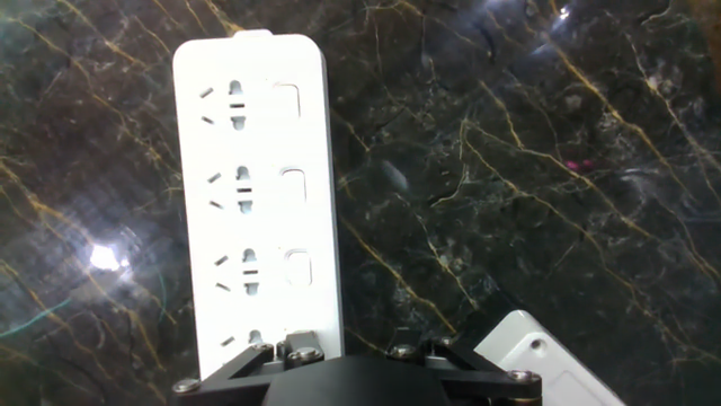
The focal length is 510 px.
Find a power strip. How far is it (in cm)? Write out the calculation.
Pixel: (251, 99)
Endpoints: (186, 208), (332, 195)
Size in the image = √((332 − 186)² + (208 − 195)²) = 147 px
True size ≈ 7.1 cm
Depth = focal length × true size / size in the image = 510 × 7.1 / 147 = 24.6 cm
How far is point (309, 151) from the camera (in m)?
0.249
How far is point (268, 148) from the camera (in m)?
0.248
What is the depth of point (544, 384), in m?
0.215
